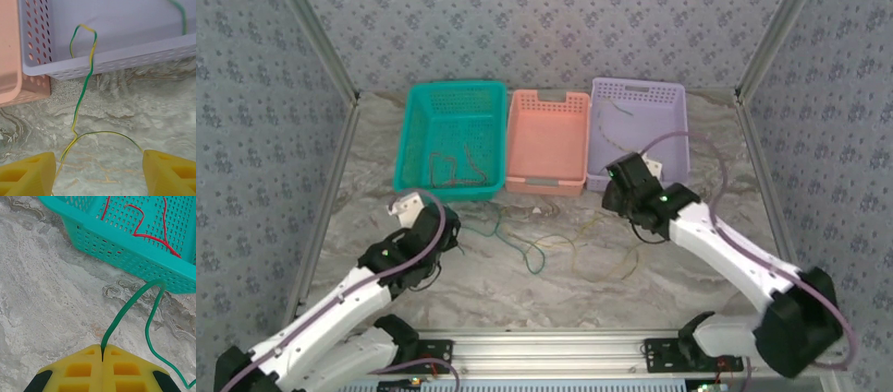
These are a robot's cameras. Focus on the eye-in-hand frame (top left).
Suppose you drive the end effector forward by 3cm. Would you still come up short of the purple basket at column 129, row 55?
Yes.
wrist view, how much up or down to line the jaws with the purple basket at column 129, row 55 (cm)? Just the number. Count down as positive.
-4.4
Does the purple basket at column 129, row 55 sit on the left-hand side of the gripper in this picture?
No.
